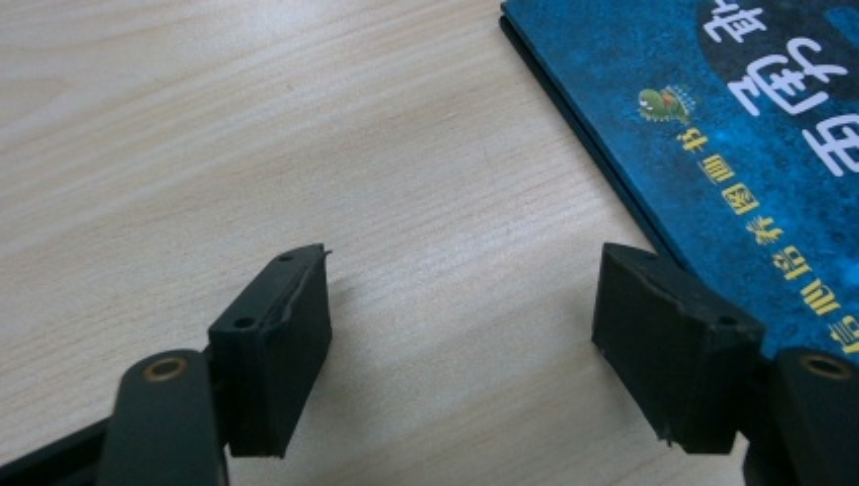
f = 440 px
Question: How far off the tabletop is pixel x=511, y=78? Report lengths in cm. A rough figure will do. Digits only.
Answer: 0

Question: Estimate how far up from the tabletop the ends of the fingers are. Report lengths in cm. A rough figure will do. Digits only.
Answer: 3

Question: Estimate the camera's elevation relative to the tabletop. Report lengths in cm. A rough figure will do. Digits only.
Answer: 14

